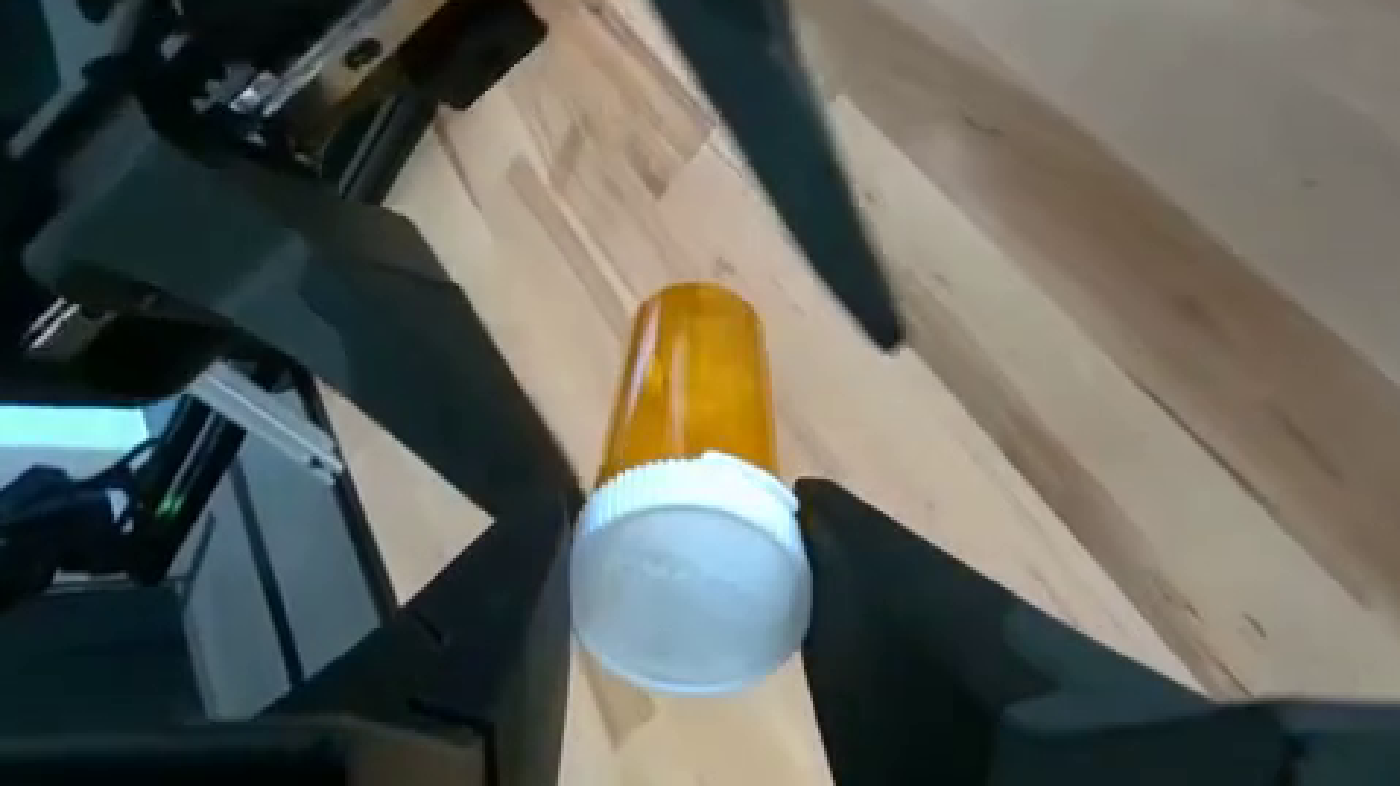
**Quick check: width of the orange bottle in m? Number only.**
0.020

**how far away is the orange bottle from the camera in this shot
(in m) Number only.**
0.117

